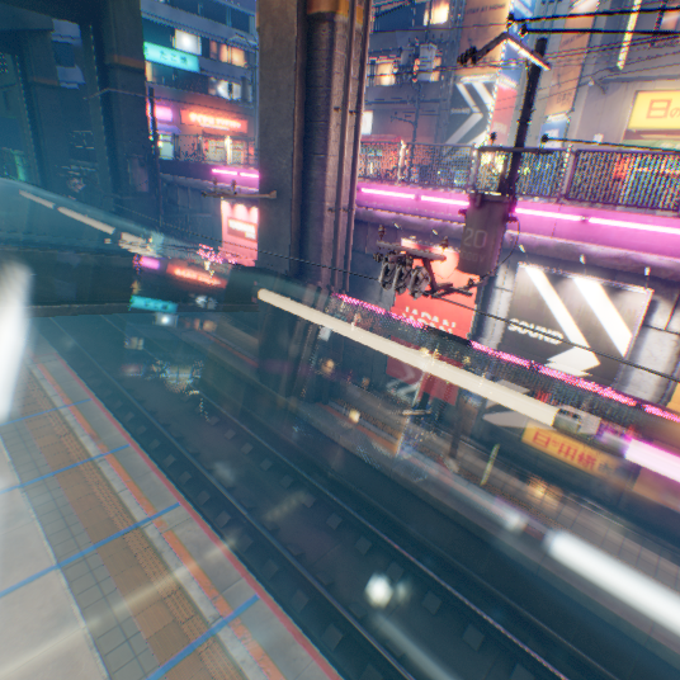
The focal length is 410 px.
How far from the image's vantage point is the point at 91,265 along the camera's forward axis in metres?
2.21

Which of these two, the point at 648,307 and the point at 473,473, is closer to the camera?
the point at 648,307

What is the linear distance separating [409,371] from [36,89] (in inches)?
1245

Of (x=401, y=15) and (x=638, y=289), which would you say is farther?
(x=401, y=15)

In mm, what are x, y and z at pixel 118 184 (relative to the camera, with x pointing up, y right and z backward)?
(7792, -11036, -20801)

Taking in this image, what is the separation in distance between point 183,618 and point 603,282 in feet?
33.7

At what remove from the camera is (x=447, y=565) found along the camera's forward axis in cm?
992

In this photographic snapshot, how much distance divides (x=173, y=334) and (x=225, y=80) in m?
32.2

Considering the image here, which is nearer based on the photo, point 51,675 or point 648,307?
point 51,675

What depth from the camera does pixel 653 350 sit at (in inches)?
334

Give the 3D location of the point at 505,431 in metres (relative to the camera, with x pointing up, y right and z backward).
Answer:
(-2.63, 4.75, -11.41)

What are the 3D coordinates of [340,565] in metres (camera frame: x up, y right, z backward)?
(-5.30, 0.04, -9.62)

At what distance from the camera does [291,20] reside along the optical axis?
10053 millimetres

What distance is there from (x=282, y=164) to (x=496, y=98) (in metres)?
17.3

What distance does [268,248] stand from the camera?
42.0 feet

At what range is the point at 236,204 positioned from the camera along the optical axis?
1705cm

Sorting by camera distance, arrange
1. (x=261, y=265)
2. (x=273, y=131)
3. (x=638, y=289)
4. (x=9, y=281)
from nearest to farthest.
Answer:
(x=9, y=281)
(x=261, y=265)
(x=638, y=289)
(x=273, y=131)

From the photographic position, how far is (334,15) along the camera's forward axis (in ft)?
31.8

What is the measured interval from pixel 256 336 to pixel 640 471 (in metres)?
14.8

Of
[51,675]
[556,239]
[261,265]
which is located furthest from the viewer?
[556,239]

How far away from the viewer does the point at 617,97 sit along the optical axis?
16.3m

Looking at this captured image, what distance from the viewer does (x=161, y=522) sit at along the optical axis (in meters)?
8.99

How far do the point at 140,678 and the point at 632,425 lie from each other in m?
7.93
